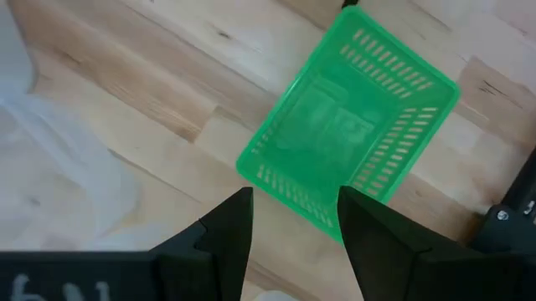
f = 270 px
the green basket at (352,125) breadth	0.113 m
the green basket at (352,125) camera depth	0.265 m
